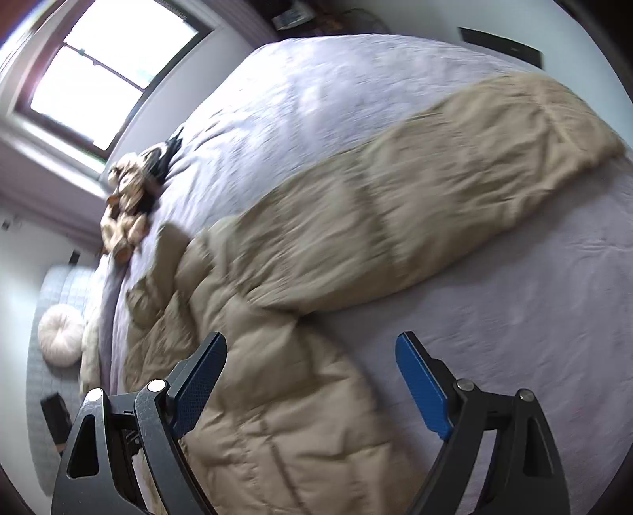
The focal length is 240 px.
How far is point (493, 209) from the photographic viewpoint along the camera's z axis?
145 mm

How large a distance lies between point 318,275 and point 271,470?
0.188m

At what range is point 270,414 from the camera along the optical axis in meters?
0.200

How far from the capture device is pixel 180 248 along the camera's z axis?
0.371 meters

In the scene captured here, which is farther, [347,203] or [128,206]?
[128,206]

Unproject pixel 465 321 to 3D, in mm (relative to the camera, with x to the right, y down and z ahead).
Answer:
(117, 37, 153)

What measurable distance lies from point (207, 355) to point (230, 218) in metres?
0.292

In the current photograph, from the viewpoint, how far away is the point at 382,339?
188 millimetres

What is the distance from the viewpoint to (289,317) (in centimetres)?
22.3

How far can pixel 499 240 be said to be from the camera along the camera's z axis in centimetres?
14.8

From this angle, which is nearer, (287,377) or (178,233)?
(287,377)

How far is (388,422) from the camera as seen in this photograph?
5.81 inches

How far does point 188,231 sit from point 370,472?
0.521 metres

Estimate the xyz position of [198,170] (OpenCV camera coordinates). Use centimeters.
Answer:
(-30.9, -28.1, 59.7)

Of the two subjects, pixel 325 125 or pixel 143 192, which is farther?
pixel 143 192

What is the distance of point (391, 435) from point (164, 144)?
4.151 feet

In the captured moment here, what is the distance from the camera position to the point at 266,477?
16.2 cm
